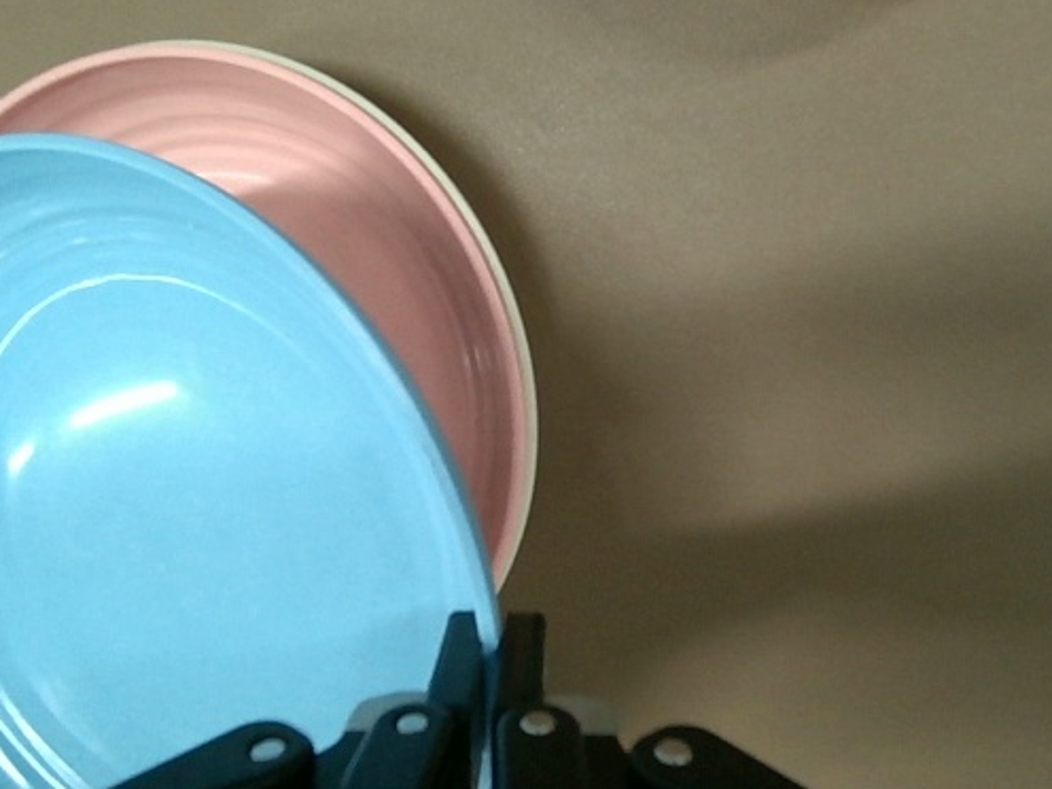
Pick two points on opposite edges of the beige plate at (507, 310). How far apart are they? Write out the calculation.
True span ≈ 15.7 cm
Opposite edges: (83, 57), (538, 429)
Apparent span = √((538 − 83)² + (429 − 57)²) = 588 px
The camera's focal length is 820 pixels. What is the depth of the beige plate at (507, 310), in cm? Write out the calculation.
Distance from the camera = focal length × true span ÷ apparent span = 820 × 15.7 ÷ 588 = 21.9 cm
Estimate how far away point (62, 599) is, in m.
0.182
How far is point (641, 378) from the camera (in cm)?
23.0
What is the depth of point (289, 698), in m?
0.174
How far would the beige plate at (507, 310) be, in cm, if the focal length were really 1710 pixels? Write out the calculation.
Distance from the camera = focal length × true span ÷ apparent span = 1710 × 15.7 ÷ 588 = 45.7 cm
